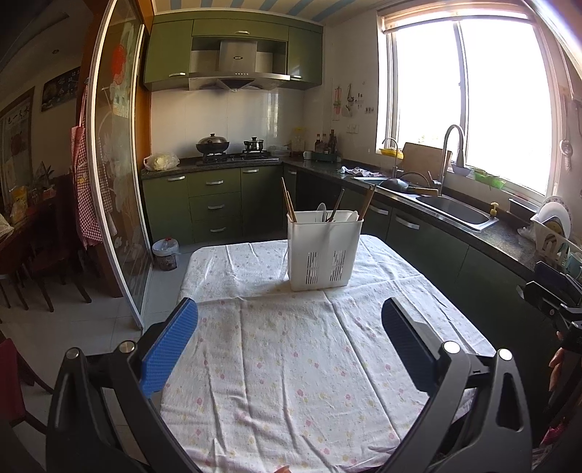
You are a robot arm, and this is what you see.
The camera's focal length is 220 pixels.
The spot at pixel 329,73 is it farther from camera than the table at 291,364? Yep.
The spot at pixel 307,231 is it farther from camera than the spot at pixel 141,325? Nope.
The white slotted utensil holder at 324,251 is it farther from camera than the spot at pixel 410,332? Yep.
